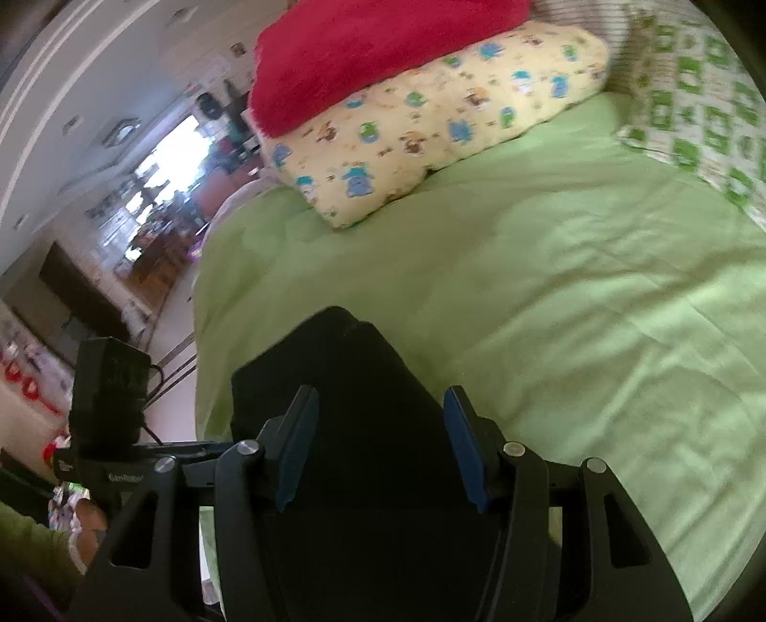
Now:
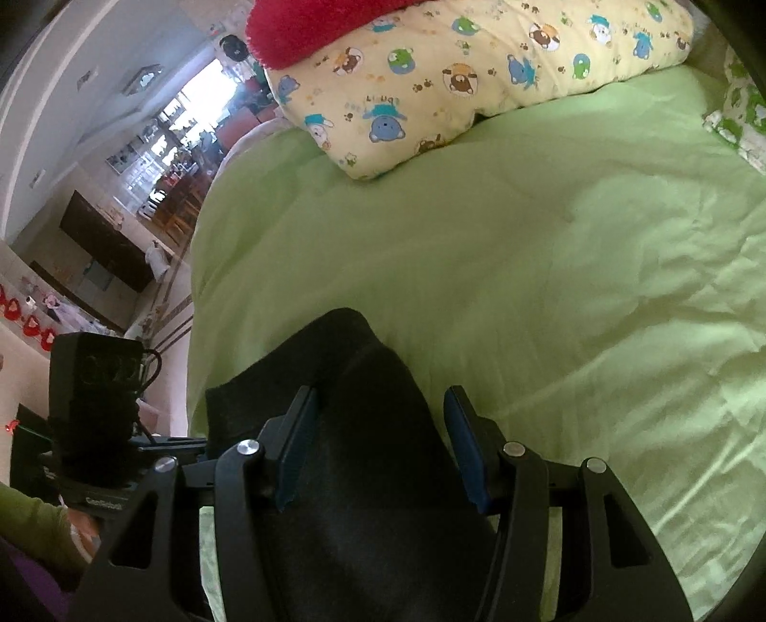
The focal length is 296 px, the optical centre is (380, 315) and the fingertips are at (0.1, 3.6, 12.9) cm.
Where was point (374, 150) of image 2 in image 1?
[350, 204]
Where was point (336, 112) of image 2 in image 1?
[321, 174]
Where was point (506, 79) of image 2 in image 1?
[448, 139]
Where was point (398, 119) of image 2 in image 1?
[368, 178]
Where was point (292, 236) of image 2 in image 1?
[287, 274]
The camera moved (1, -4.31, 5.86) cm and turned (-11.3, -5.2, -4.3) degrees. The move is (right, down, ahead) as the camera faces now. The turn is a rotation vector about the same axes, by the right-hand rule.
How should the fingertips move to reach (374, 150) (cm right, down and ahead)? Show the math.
Same point in image 1: (350, 204)
Lens distortion: too large to triangulate
Depth by eye: about 21.4 cm
Right of the camera: about -0.5 cm
Down from the camera: about -13.4 cm
From the fingertips = (right, down, depth) - fingertips = (-0.5, -13.4, 21.4) - (0.1, 3.6, 12.9) = (-0.6, -17.0, 8.5) cm
If I closed now, would that point be between the fingertips? no
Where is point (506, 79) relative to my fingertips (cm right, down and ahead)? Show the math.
Same point in image 1: (448, 139)
Lens distortion: too large to triangulate
Depth by eye: about 16.8 cm
Right of the camera: about 10.4 cm
Down from the camera: about -19.5 cm
From the fingertips = (right, down, depth) - fingertips = (10.4, -19.5, 16.8) - (0.1, 3.6, 12.9) = (10.3, -23.1, 3.9) cm
If I closed now, would that point be between the fingertips? no
